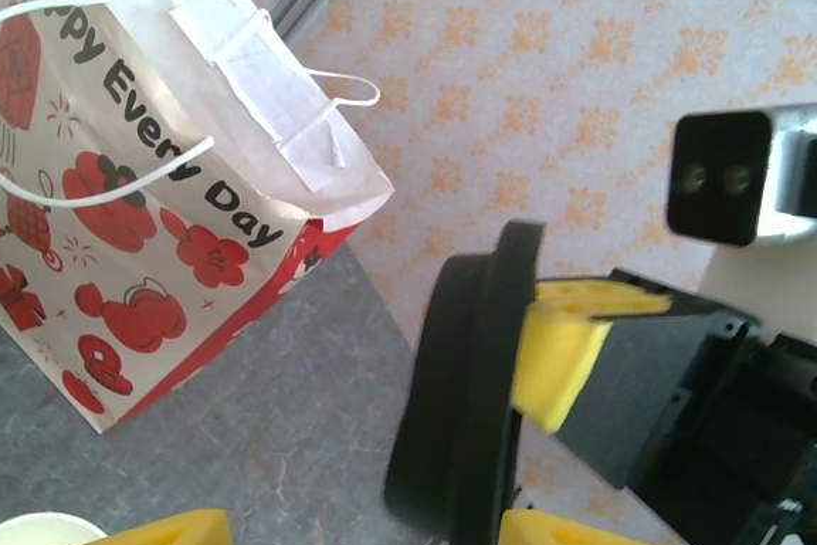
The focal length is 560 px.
Seen from the wrist camera, the red-and-white bag at (x=81, y=152) is offset from the fingertips by 14.5cm to the left.
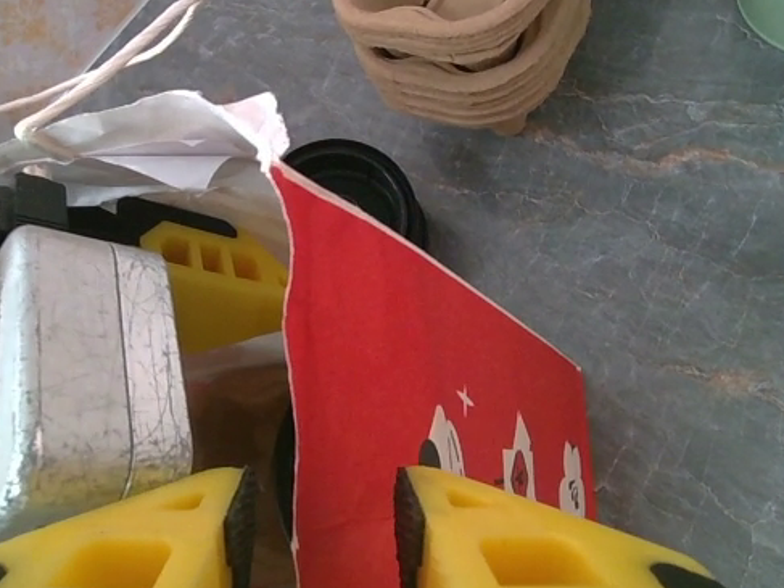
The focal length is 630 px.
Seen from the wrist camera, the lid at (x=356, y=171) is offset from the fingertips by 1.8cm to the right.
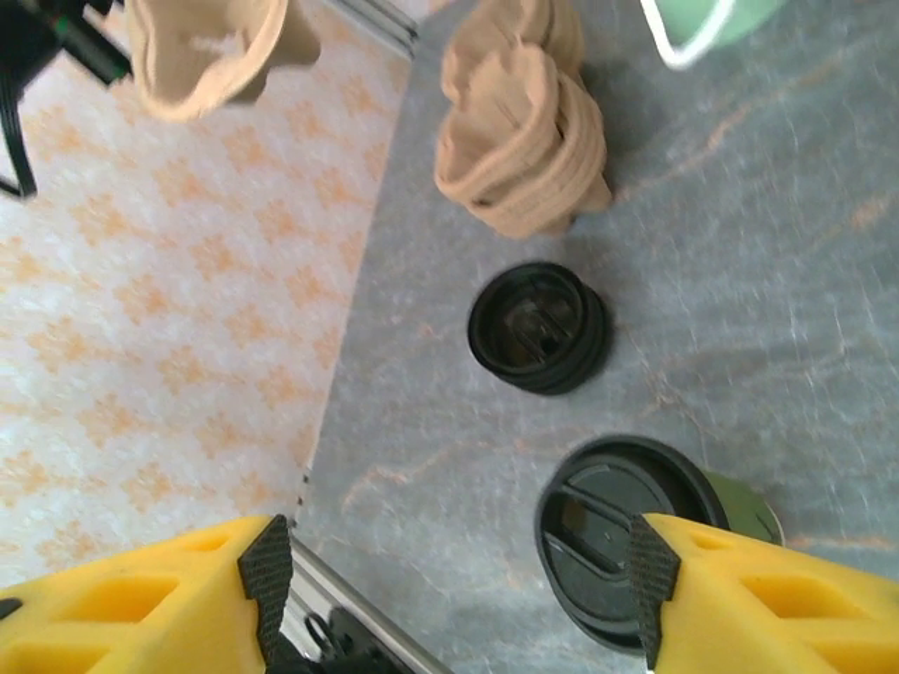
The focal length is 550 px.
Seen from the wrist camera, the brown cup carrier at (x=186, y=73) is offset from the fingertips by 13.0cm to the left.
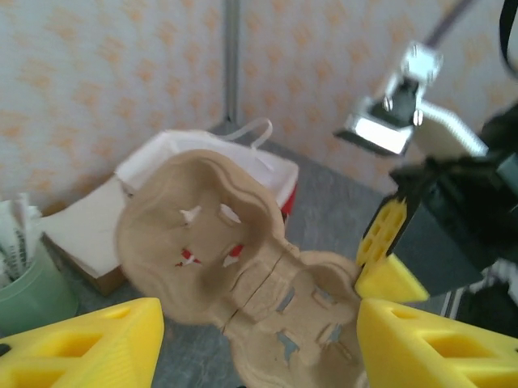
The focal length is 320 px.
Seen from the wrist camera, the brown pulp cup carrier at (x=301, y=331) is offset from the fingertips by 3.2cm to the right.
